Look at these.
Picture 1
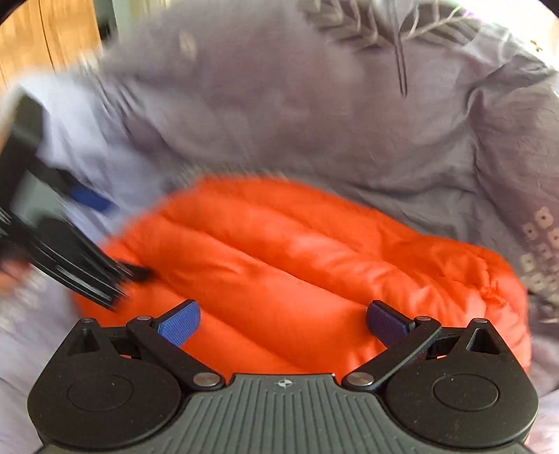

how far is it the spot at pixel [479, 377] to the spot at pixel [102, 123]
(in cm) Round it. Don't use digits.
Forty-seven centimetres
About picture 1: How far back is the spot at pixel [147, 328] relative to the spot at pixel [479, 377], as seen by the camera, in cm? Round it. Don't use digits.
Three centimetres
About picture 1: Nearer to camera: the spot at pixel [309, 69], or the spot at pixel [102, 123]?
The spot at pixel [309, 69]
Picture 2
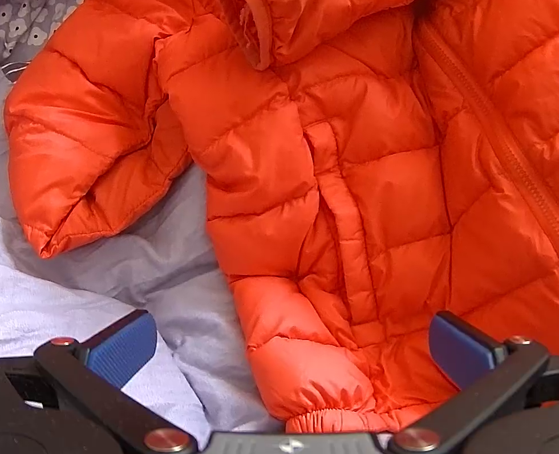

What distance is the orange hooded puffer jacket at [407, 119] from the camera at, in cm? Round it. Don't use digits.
Twenty-three centimetres
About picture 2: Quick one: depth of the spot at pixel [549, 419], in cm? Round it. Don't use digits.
Six centimetres
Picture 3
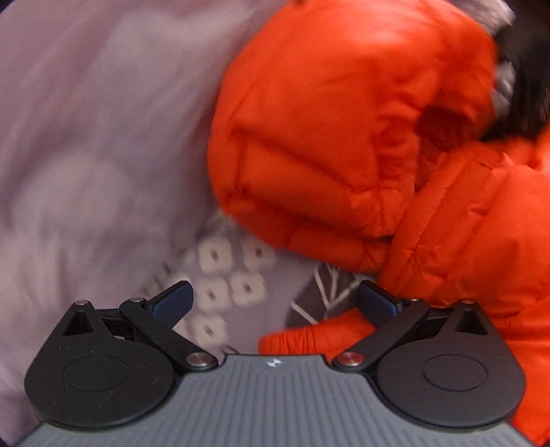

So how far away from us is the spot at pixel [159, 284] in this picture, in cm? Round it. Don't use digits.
Fifteen centimetres
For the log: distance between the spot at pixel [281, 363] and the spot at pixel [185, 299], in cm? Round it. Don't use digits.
Eight centimetres
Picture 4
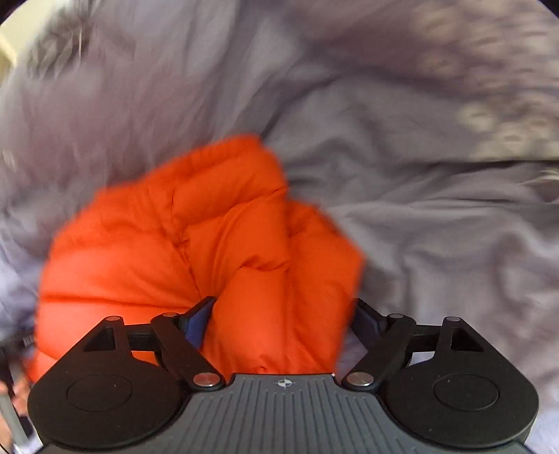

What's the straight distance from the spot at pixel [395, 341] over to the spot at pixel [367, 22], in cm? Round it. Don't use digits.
Sixteen centimetres
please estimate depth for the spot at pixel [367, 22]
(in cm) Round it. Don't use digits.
Eleven centimetres
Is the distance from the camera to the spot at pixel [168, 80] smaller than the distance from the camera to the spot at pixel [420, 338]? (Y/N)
N
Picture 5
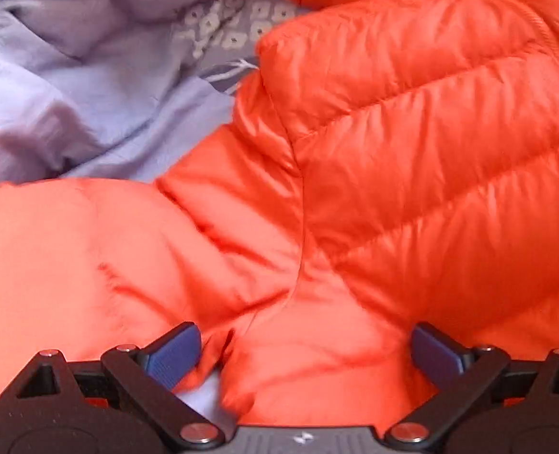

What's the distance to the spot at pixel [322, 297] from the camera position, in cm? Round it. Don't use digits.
Fifteen centimetres
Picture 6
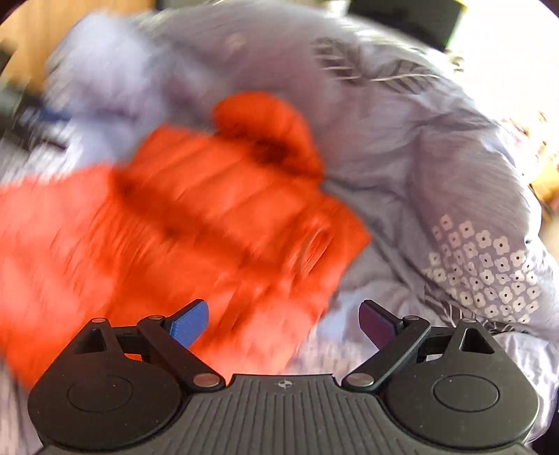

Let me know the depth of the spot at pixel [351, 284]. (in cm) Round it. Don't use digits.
Thirty-six centimetres
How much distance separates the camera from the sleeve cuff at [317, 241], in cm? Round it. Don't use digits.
Thirty-five centimetres
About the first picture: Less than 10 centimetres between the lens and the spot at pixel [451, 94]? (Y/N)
N
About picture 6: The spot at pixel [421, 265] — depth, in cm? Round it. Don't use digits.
Thirty-six centimetres
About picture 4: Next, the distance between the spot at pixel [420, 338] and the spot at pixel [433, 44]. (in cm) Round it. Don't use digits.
Fifteen centimetres
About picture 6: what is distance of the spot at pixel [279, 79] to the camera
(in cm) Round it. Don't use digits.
Thirty-six centimetres
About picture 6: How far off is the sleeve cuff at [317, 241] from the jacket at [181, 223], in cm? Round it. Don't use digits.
Eighteen centimetres
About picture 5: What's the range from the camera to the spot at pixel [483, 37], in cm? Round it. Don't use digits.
Fourteen centimetres
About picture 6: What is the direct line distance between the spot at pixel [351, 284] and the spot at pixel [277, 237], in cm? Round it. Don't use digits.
Twelve centimetres
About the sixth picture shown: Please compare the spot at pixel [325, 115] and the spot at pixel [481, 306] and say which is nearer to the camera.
The spot at pixel [481, 306]
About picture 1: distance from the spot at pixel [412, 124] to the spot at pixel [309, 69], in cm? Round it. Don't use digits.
Thirteen centimetres
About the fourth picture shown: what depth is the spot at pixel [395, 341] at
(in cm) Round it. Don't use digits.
Seven centimetres
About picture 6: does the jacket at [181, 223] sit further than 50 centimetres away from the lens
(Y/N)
N
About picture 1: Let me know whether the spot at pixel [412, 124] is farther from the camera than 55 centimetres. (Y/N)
N
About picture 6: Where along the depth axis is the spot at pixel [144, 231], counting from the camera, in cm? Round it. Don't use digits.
Thirty-one centimetres
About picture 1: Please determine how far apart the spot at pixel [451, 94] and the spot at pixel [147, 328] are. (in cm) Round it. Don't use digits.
Thirty-two centimetres
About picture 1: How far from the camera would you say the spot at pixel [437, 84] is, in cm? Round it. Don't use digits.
Twenty-one centimetres
